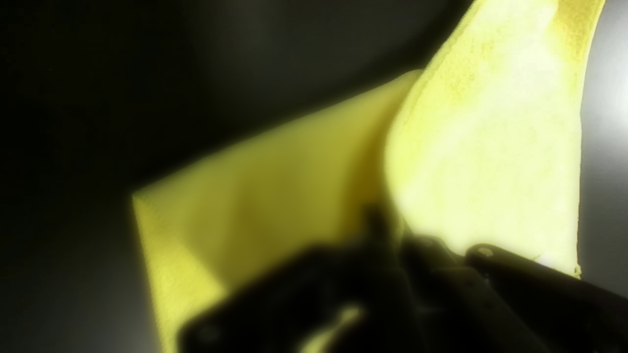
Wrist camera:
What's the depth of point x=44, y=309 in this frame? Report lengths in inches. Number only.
7.8
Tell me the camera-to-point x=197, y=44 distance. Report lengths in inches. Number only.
8.1
